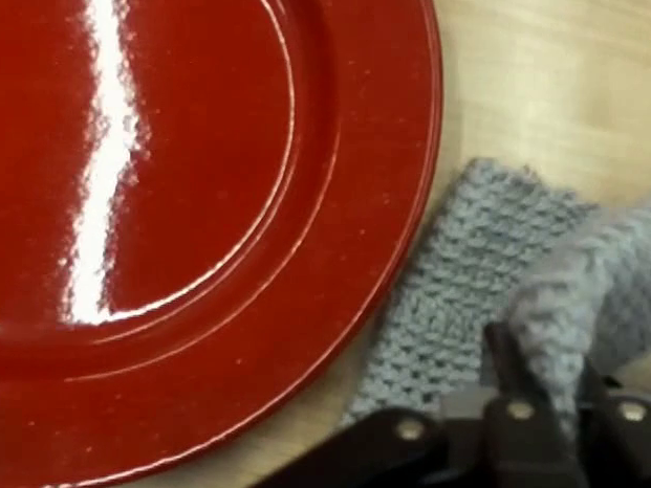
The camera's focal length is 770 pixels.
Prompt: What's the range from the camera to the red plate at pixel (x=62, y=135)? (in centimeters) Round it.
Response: 27

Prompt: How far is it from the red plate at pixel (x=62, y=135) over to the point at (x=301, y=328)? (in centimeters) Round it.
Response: 11

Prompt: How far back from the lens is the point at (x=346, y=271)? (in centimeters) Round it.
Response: 25

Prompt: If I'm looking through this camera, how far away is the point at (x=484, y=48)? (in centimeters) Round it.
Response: 28

